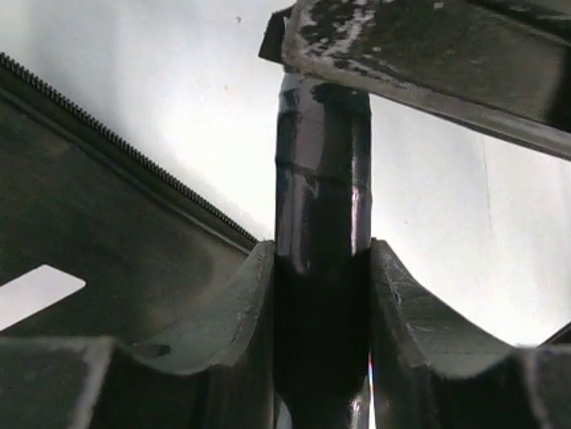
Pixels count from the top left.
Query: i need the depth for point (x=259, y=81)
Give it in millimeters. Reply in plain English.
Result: 232 mm from the camera.
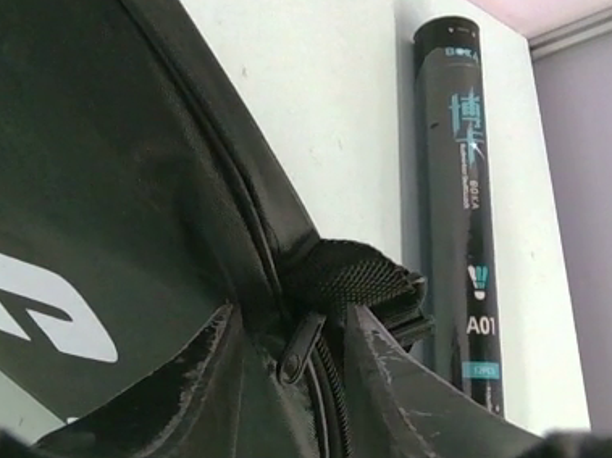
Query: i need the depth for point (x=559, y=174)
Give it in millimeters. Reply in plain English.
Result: 945 mm from the camera.
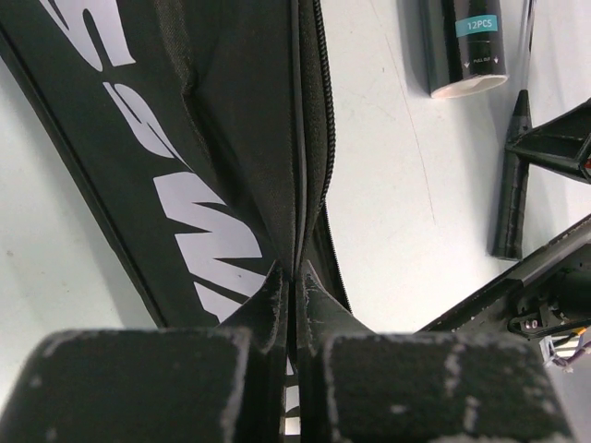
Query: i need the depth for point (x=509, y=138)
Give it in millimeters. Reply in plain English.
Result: 419 mm from the camera.
